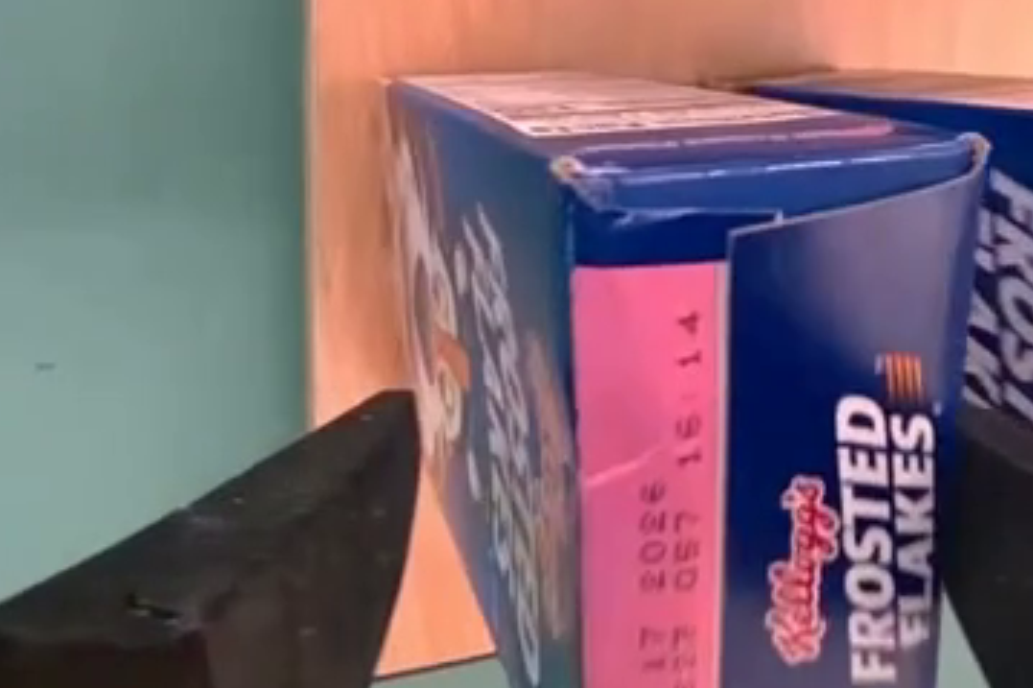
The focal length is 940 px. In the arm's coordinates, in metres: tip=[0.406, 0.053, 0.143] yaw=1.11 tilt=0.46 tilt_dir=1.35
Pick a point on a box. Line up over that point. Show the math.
Box: at (720, 433)
Where the gripper would land: (669, 430)
Offset right in the picture ~ -0.010 m (measured parallel to the ground, though from here the point appears right of the landing spot)
Offset up in the picture ~ 0.012 m
Picture right, in the arm's axes = (cos(yaw), sin(yaw)) = (cos(1.11), sin(1.11)) = (0.445, 0.896)
Picture up, in the arm's axes = (-sin(yaw), cos(yaw)) = (-0.896, 0.445)
Move = offset right * picture right + offset up * picture up = -0.010 * (0.445, 0.896) + 0.012 * (-0.896, 0.445) = (-0.015, -0.004) m
Target = tip + move = (0.406, 0.053) + (-0.015, -0.004) = (0.391, 0.049) m
Length of the move = sqrt((-0.015)**2 + (-0.004)**2) = 0.016 m
Lined up before the move (within 0.02 m)? 0.016 < 0.02, so yes
